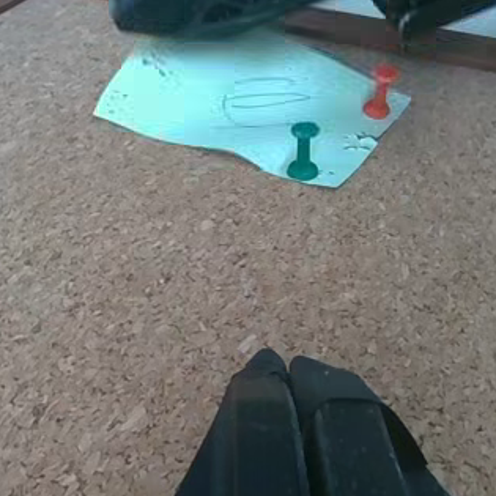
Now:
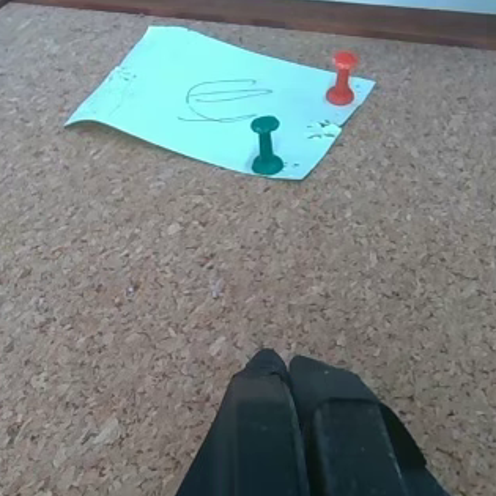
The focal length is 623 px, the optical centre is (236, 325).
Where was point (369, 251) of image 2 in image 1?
[401, 263]
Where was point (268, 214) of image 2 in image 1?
[302, 219]
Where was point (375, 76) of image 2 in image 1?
[411, 93]
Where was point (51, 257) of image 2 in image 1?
[82, 242]
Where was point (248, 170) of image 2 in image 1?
[282, 174]
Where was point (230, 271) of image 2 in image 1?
[263, 271]
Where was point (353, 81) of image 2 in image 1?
[390, 95]
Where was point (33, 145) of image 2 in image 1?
[67, 131]
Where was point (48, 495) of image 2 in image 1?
[72, 478]
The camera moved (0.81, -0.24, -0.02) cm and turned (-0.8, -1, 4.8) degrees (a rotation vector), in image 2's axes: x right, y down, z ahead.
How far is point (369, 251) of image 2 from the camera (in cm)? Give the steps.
In image 1: (401, 263)
Lens distortion: small
Without the rotation = (401, 263) rotated by (0.8, 1, -4.8) degrees = (407, 240)
Disparity in x = 407 - 369 = 38 px
Pixels from centre = 407 - 236 = 171 px
Depth = (focal length * move right - pixels from centre * move ahead) / disparity = (623 * 0.81 - 171 * (-0.02)) / 38 = (504.63 - (-3.42)) / 38 = 508.05 / 38 = 13.4 cm
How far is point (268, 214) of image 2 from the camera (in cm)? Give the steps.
In image 1: (302, 219)
Lens distortion: small
Without the rotation = (302, 219) rotated by (0.8, 1, -4.8) degrees = (304, 204)
Disparity in x = 304 - 268 = 36 px
Pixels from centre = 304 - 236 = 68 px
Depth = (focal length * move right - pixels from centre * move ahead) / disparity = (623 * 0.81 - 68 * (-0.02)) / 36 = (504.63 - (-1.36)) / 36 = 505.99 / 36 = 14.1 cm
